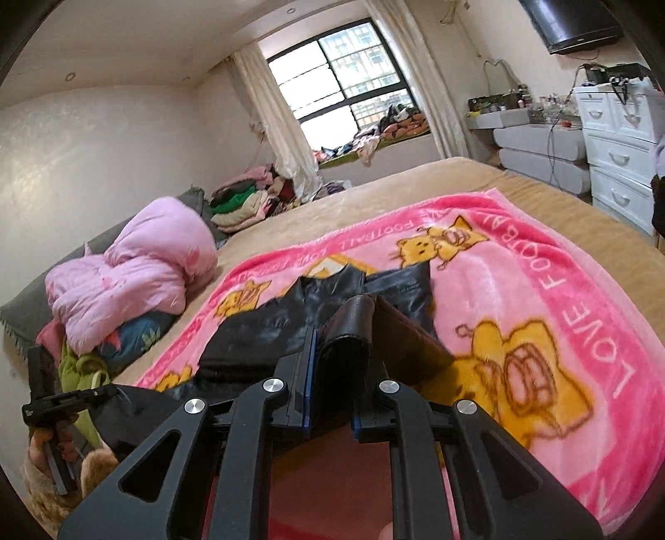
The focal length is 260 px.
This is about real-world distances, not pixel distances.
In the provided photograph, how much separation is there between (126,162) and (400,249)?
248.7 cm

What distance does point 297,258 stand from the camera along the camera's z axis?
0.856 metres

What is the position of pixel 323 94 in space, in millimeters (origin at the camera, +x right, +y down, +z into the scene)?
(-92, -2499, 2941)

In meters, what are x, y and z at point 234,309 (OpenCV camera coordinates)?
(-0.275, 0.106, 0.692)

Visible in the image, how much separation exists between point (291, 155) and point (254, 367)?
2.706 meters

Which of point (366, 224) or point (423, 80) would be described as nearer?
point (366, 224)

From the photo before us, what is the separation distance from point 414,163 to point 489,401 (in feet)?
9.452

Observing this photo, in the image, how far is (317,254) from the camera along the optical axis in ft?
2.661

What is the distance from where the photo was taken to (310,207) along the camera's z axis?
1.770 meters

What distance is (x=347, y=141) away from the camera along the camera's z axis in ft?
10.009

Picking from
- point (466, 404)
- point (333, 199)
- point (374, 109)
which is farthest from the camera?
point (374, 109)

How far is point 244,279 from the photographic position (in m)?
0.881

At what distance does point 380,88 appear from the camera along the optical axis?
277.5 cm

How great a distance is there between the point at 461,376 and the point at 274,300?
0.432 metres

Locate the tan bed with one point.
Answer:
(478, 175)

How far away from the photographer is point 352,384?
8.3 cm

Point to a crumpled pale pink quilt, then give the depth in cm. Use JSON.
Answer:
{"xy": [137, 266], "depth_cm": 76.4}

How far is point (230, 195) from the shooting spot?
2.143 meters

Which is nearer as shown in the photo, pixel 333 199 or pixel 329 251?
pixel 329 251
